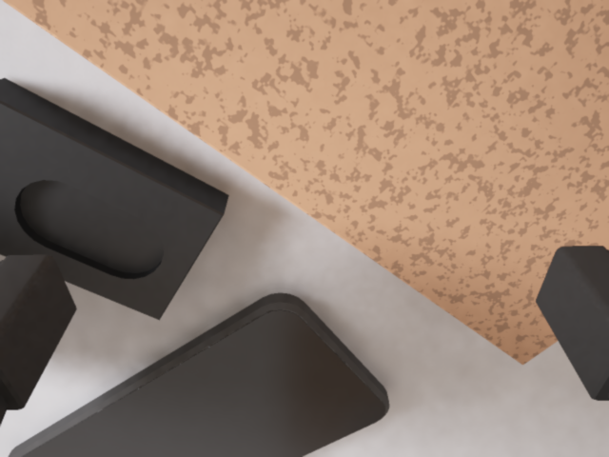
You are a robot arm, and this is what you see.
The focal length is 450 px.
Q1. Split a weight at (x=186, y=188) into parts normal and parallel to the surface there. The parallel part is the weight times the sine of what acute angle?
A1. approximately 90 degrees

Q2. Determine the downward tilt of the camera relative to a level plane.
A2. approximately 60 degrees

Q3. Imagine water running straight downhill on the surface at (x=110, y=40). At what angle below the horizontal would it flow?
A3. approximately 0 degrees

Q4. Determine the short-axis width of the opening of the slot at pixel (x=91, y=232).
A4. approximately 2.3 cm

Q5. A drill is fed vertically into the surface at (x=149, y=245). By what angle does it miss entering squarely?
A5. approximately 0 degrees

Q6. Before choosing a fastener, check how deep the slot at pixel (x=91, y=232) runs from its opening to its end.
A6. approximately 0.3 cm

